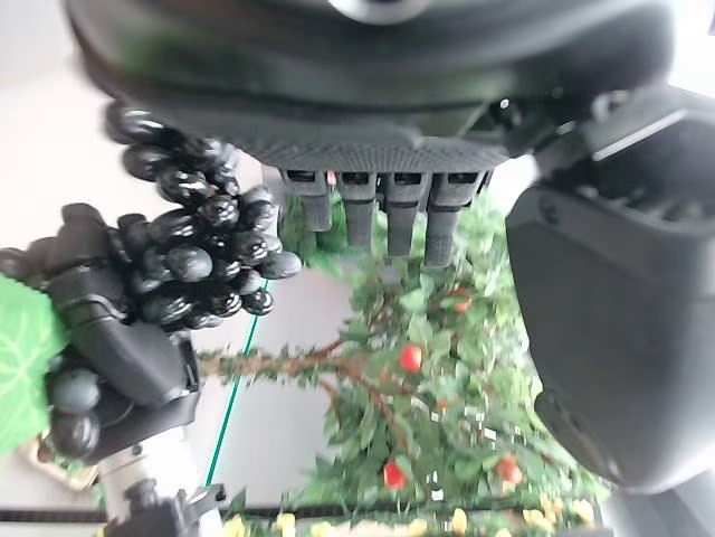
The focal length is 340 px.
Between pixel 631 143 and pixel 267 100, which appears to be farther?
pixel 631 143

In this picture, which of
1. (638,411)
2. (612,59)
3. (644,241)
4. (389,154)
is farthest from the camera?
(638,411)

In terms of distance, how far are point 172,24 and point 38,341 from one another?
0.188 metres

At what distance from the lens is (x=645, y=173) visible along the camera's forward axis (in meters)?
0.094

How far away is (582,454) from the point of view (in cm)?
19.7

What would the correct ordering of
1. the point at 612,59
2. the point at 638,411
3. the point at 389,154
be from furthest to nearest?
1. the point at 638,411
2. the point at 389,154
3. the point at 612,59

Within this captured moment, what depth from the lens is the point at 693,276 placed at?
0.094m

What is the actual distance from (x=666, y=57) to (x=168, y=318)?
21.9 centimetres

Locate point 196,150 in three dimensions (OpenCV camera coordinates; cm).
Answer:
(-9.7, -7.1, 18.6)

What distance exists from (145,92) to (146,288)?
0.163m

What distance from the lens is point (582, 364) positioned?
0.481 ft

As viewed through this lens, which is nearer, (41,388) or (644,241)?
(644,241)

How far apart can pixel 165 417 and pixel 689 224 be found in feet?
0.864

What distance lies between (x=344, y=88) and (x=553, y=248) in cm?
11.3

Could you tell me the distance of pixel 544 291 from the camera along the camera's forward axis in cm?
14.8

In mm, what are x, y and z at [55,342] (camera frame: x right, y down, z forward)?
(-157, 31, 168)

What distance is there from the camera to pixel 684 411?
126 millimetres

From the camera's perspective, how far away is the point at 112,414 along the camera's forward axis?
195 millimetres

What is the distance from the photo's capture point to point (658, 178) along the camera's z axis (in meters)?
0.092

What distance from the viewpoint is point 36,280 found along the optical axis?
0.179 m

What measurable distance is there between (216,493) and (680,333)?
30.2cm

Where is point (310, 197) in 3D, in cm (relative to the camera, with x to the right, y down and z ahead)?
(-2.5, -3.3, 13.5)
